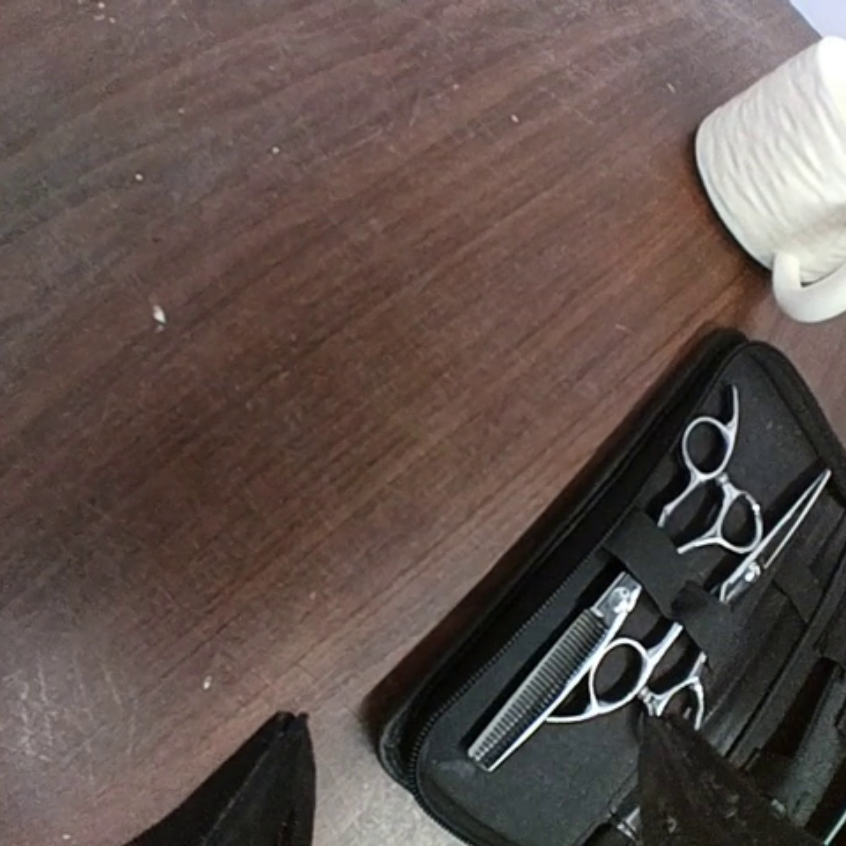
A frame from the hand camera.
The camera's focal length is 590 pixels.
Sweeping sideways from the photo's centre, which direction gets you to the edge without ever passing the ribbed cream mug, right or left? Left.
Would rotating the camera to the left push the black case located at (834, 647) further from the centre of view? Yes.
